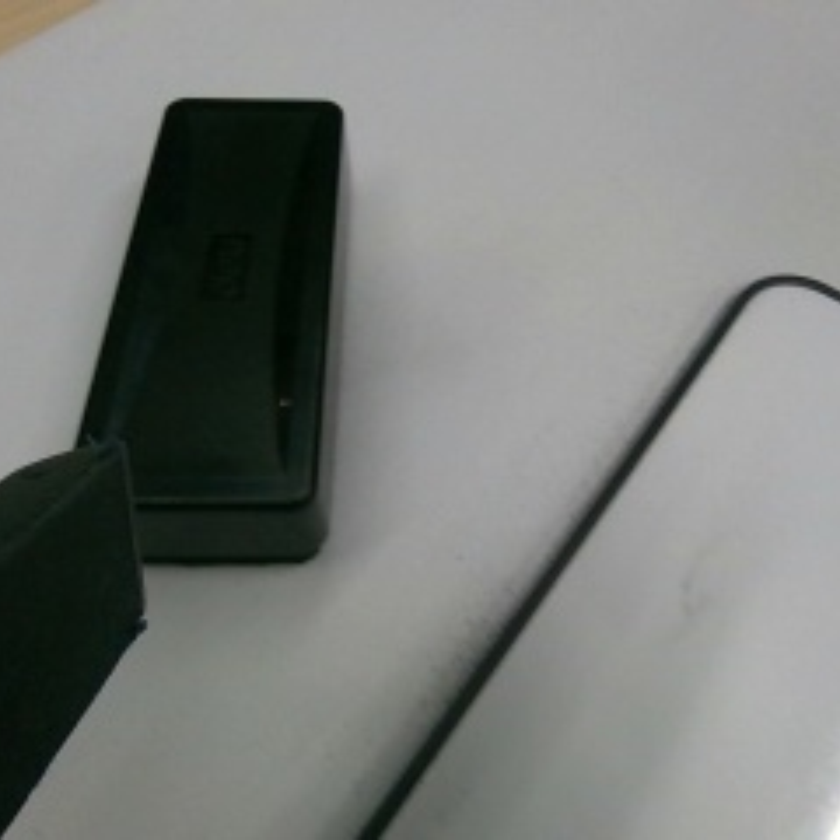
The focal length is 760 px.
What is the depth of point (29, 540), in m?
0.07
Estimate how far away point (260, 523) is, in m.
0.15
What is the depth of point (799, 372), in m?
0.20
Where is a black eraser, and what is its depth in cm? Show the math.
Position in the image: (211, 386)
Edge pixels: (111, 326), (331, 335)
Size in the image = √((331 − 111)² + (335 − 326)²) = 220 px
Physical size ≈ 4.9 cm
Distance from the camera = focal length × physical size ÷ size in the image = 760 × 4.9 ÷ 220 = 16.9 cm
